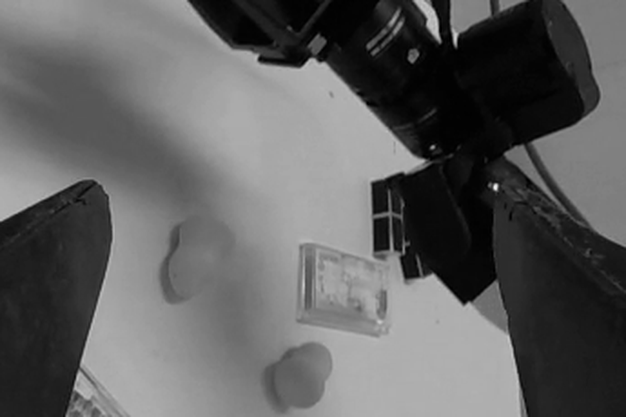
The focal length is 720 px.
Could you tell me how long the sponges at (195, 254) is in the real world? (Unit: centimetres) Approx. 5.6 cm.
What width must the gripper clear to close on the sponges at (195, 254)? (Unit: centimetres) Approx. 3.1 cm.
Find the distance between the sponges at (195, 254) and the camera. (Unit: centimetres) Approx. 47.4 cm.
